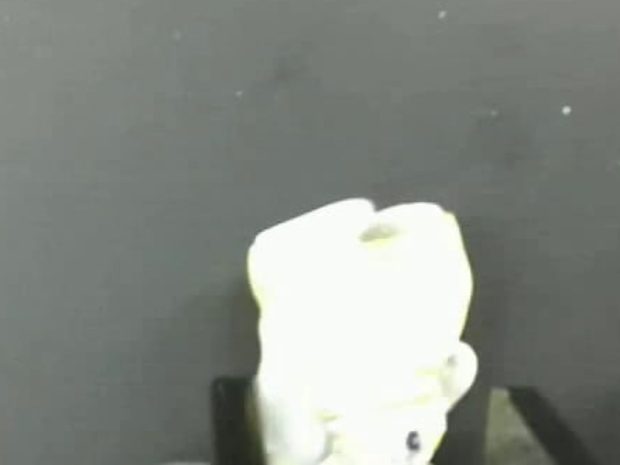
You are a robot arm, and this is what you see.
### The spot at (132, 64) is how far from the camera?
Roughly 20.5 centimeters.

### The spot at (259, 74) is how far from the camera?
Roughly 20.6 centimeters.

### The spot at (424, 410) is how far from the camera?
Roughly 17.9 centimeters.

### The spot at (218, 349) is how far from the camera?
Roughly 20.6 centimeters.

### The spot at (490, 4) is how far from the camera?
Roughly 21.0 centimeters.

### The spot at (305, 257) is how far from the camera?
Roughly 17.7 centimeters.

